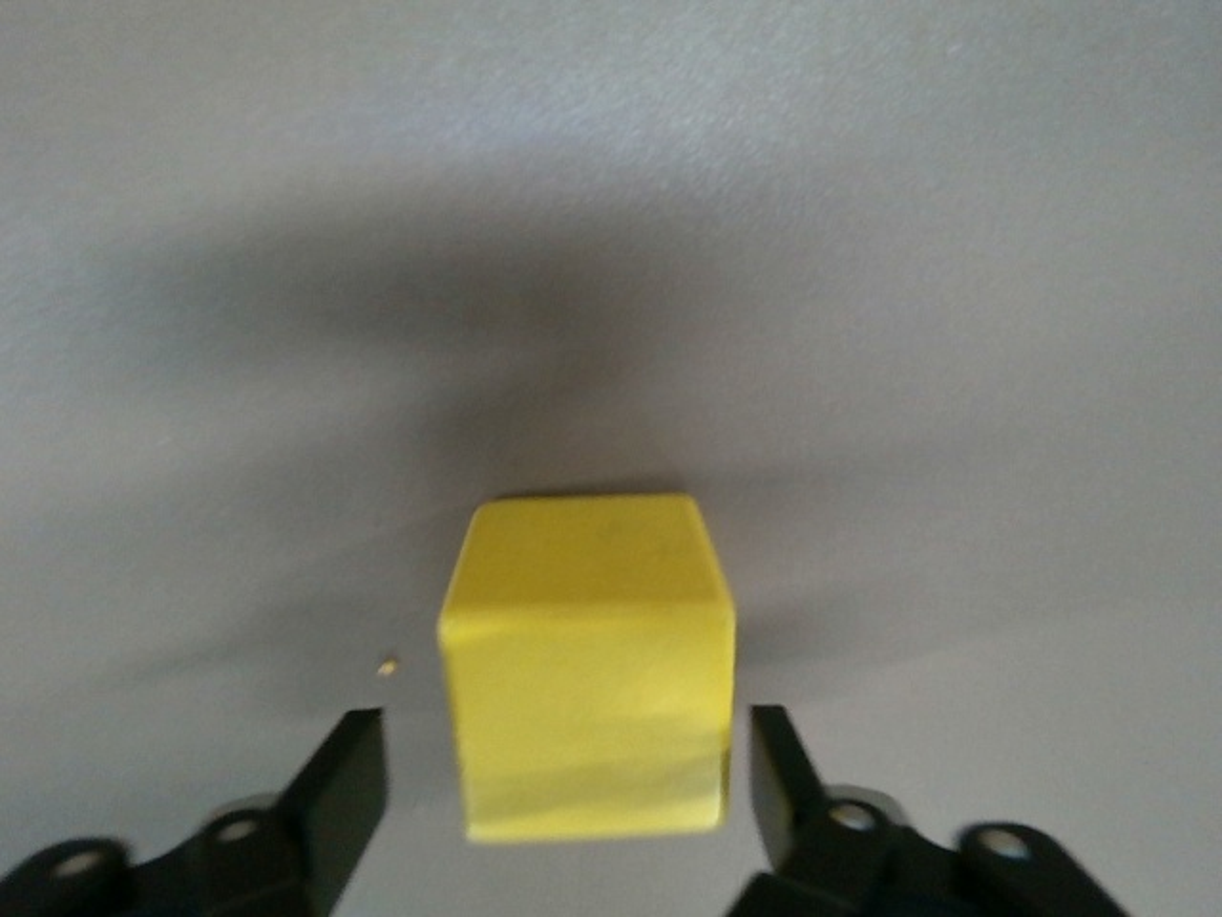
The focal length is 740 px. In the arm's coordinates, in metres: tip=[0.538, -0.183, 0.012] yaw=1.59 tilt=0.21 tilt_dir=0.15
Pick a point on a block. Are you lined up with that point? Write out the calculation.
Block: at (589, 665)
Where the gripper would land: (567, 730)
Gap right in the picture ≈ 0.006 m
Gap up in the picture ≈ 0.035 m
Picture right, in the arm's axes = (cos(yaw), sin(yaw)) = (cos(1.59), sin(1.59)) = (-0.019, 1.000)
Picture up, in the arm's axes = (-sin(yaw), cos(yaw)) = (-1.000, -0.019)
Move = gap right × picture right + gap up × picture up = 0.006 × (-0.019, 1.000) + 0.035 × (-1.000, -0.019) = (-0.035, 0.005) m
Goal = tip + move = (0.538, -0.183) + (-0.035, 0.005) = (0.503, -0.178) m
Distance to move = √((-0.035)² + 0.005²) = 0.035 m
Lined up (within 0.02 m)? 0.035 ≥ 0.02, so no
